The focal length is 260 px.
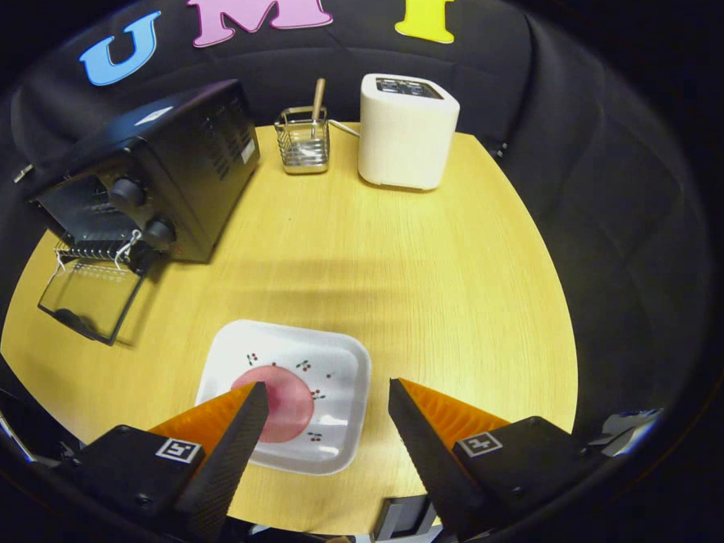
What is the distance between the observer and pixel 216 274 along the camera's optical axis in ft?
0.928

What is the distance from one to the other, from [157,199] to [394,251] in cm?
25.8

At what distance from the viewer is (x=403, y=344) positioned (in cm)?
24.2

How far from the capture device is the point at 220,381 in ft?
0.684

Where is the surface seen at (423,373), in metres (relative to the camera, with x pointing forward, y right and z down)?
(0.226, 0.060, 0.108)

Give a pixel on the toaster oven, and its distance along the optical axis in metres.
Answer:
[151, 178], 0.160 metres

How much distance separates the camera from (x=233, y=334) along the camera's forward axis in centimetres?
23.5

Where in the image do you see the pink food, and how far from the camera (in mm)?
(289,400), 204 mm

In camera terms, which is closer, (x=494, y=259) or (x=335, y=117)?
(x=494, y=259)

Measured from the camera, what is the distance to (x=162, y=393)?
0.196 m

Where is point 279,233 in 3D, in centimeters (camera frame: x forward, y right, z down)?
(31.7, -10.2, -5.5)

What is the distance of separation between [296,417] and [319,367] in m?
0.059

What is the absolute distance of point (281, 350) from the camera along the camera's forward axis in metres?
0.233

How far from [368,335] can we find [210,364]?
15.8 cm

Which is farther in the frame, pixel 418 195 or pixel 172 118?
pixel 418 195

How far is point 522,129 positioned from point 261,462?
1.013 m

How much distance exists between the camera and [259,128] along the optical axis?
1.693 ft

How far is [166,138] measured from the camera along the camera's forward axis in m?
0.157
